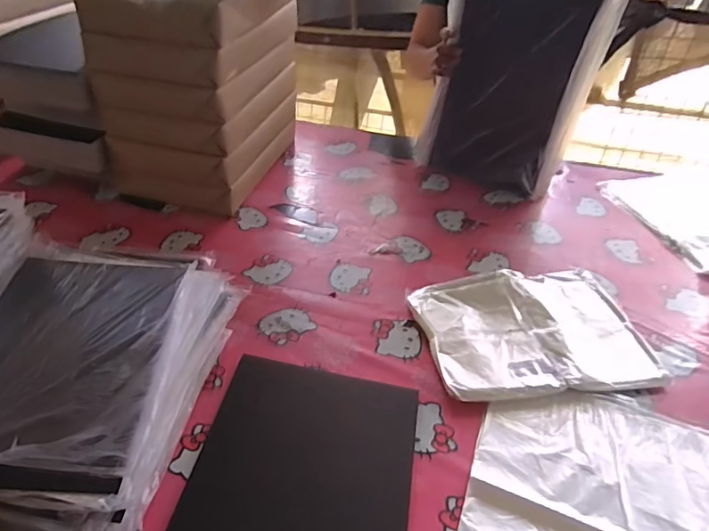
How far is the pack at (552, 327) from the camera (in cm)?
76.4
